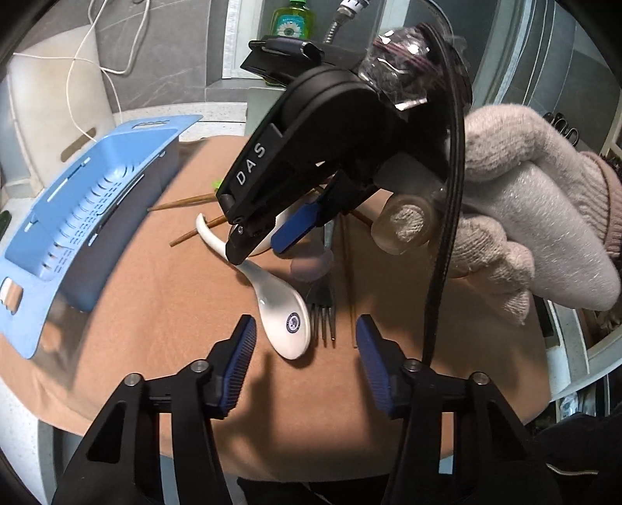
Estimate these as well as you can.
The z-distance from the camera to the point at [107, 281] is 0.174 meters.
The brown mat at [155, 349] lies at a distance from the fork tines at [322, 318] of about 0.140 meters.
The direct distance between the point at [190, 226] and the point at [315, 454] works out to 0.239 meters.
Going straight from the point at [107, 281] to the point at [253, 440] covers 0.195 meters.
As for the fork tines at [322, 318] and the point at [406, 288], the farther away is the point at [406, 288].
